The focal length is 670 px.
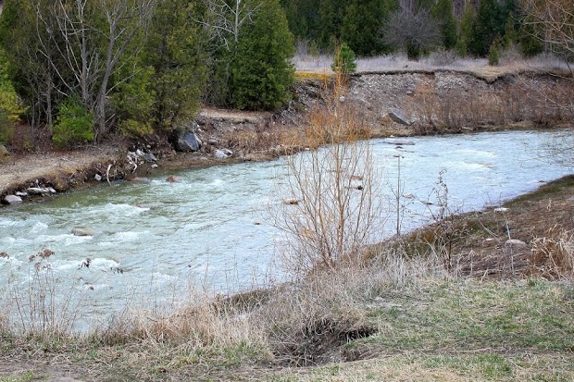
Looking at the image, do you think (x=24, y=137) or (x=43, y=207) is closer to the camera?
(x=43, y=207)

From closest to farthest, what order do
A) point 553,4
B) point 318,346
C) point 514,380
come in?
point 514,380, point 318,346, point 553,4

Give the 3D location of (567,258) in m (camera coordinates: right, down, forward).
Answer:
(3.09, 0.75, 7.73)

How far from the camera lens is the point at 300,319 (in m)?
6.08

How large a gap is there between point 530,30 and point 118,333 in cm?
3446

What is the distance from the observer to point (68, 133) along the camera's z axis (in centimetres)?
1883

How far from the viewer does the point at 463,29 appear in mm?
41652

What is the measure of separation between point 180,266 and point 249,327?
4.33 metres

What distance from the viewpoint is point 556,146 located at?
18006 millimetres

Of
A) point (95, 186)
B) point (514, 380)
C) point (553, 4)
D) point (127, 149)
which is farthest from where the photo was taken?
point (127, 149)

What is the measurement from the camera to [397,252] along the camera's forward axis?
8.29 metres

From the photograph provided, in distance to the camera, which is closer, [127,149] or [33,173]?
[33,173]

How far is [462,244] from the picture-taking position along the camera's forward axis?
10763 millimetres

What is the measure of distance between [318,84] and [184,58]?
925cm

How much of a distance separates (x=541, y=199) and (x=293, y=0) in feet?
104

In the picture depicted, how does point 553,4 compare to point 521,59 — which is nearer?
point 553,4

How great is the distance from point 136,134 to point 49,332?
1501cm

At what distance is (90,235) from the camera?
38.7ft

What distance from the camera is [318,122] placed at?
8.27 metres

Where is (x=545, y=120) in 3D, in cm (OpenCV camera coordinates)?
(986, -268, 2671)

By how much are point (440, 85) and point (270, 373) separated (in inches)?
1124

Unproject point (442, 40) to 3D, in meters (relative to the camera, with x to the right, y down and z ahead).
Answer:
(9.08, -8.89, 40.73)

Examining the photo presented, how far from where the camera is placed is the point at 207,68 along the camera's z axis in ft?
75.3
